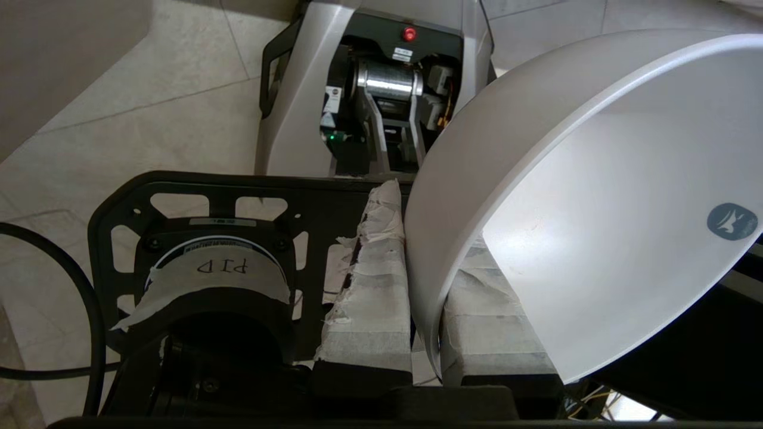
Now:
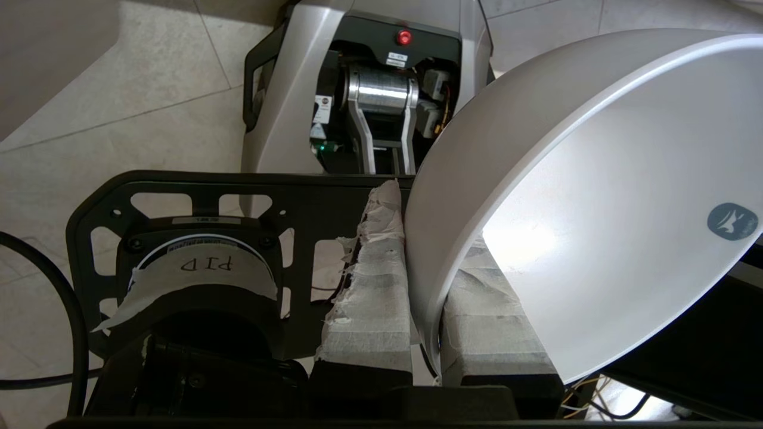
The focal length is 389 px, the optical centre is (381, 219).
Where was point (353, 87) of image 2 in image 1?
[361, 79]
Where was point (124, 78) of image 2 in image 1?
[152, 67]
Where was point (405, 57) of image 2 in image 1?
[410, 52]
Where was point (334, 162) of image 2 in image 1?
[343, 151]
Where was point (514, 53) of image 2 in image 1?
[517, 52]
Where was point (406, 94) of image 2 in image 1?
[411, 87]
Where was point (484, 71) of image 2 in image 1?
[485, 68]
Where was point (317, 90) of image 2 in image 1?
[328, 82]
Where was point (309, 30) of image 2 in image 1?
[322, 26]
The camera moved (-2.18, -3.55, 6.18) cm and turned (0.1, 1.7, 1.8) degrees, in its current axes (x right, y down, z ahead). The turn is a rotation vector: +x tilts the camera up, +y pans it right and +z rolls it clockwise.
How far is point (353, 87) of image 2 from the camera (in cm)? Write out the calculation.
In image 1: (361, 79)
Lens distortion: small
Without the rotation = (361, 79) rotated by (-0.1, -1.7, -1.8) degrees = (345, 80)
Parallax in x = 345 − 353 = -8 px, too small to triangulate
Estimated depth ≈ 83.5 cm
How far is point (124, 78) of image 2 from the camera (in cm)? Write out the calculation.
In image 1: (152, 67)
Lens distortion: small
Without the rotation = (152, 67) rotated by (-0.1, -1.7, -1.8) degrees = (132, 73)
Parallax in x = 132 − 124 = 8 px, too small to triangulate
Estimated depth ≈ 87.0 cm
